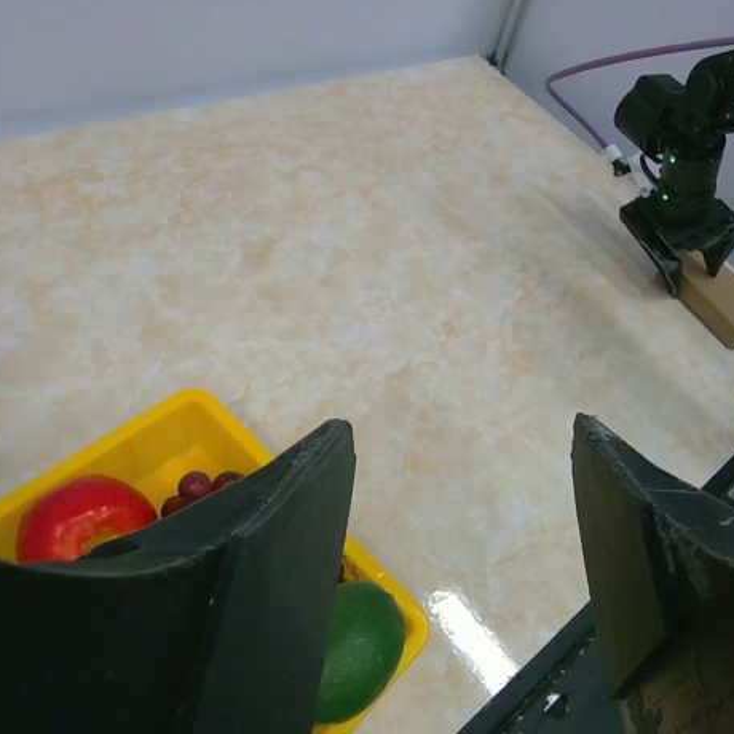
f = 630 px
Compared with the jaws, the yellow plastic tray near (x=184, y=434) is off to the left.
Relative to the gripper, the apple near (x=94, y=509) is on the left.
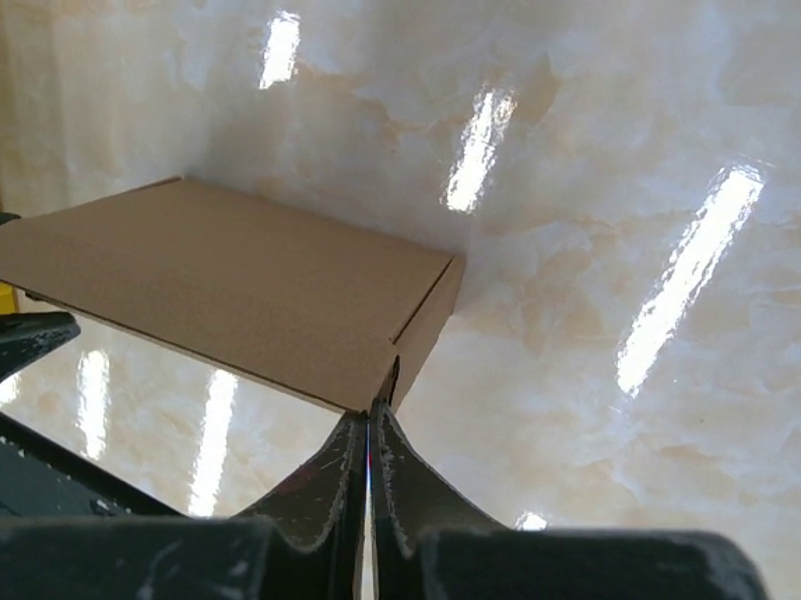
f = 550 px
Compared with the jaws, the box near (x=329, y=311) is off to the left.
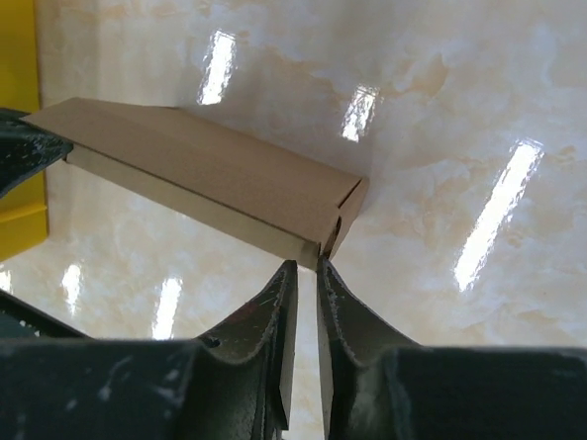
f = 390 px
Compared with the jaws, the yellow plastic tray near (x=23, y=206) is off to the left.
